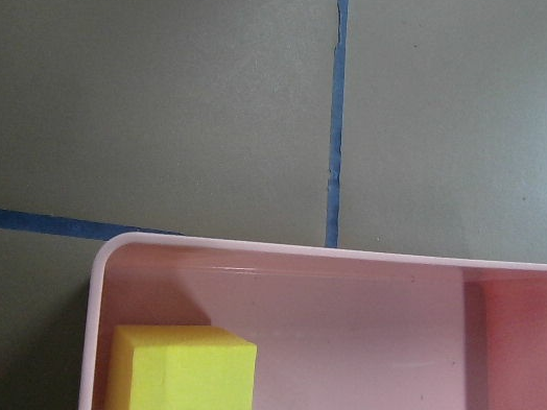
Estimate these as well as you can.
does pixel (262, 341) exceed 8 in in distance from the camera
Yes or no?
Yes
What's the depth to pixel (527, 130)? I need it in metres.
0.457 m
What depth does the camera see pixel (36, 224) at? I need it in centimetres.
26.5 cm
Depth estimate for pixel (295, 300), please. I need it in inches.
12.8 in
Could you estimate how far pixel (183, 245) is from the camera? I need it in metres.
0.199 m
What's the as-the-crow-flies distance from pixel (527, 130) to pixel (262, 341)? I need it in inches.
12.9 in
